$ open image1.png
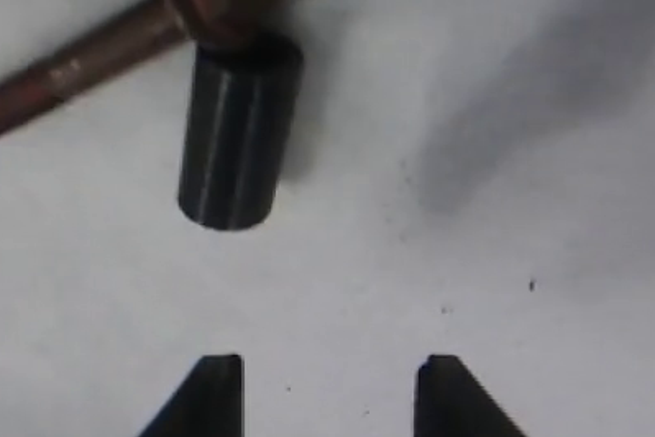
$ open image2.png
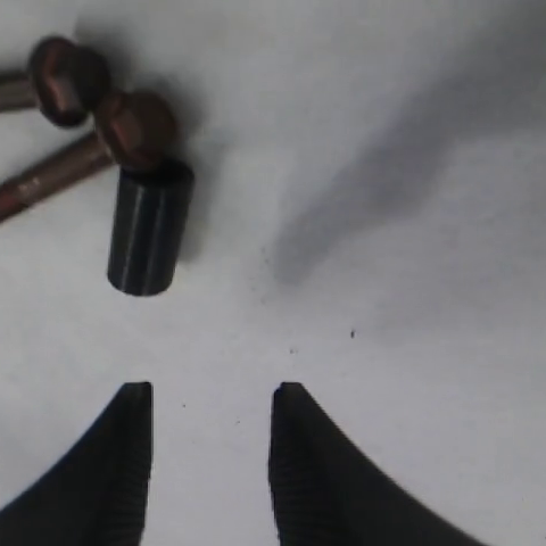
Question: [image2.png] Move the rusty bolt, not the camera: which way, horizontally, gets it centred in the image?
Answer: Right

